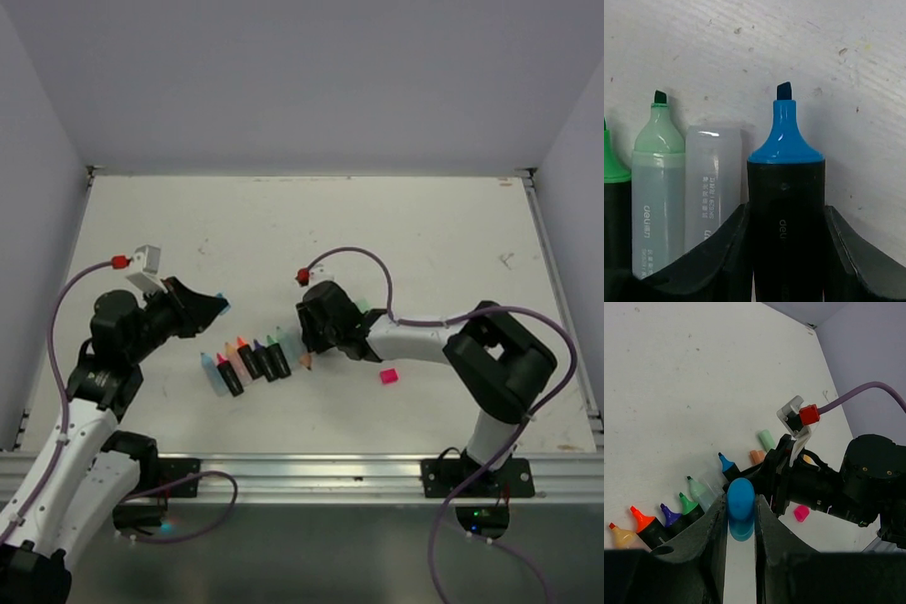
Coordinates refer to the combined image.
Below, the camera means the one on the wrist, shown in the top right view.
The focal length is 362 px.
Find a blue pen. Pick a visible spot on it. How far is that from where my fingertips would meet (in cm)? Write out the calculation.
Where the fingertips would meet: pixel (788, 200), depth ≈ 14.9 cm
Blue pen: pixel (784, 206), depth ≈ 12.3 cm
Forward = object depth − fingertip depth = 12.3 − 14.9 = -2.6 cm
Right of the fingertips ≈ -0.1 cm
Down from the fingertips ≈ -0.1 cm
Total distance = √(forward² + right² + down²) = √((-2.6)² + (-0.1)² + (-0.1)²) = 2.6 cm
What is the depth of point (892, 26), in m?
0.14
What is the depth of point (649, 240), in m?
0.15
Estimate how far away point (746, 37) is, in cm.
14.9
